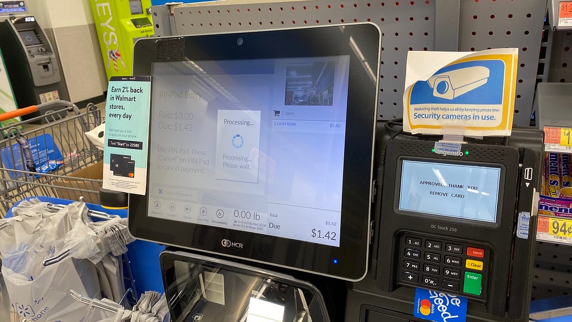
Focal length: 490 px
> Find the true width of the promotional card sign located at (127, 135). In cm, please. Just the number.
5.7
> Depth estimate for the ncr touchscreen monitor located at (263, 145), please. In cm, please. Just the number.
58.0
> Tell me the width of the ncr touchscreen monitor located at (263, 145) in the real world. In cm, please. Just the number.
30.0
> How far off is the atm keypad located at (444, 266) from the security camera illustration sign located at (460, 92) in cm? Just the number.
17.7
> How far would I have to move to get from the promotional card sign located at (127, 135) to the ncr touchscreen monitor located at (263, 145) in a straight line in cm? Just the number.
20.9
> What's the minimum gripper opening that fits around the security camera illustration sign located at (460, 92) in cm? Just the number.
11.2
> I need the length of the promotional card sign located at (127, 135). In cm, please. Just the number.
15.5
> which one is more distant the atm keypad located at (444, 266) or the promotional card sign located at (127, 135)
promotional card sign
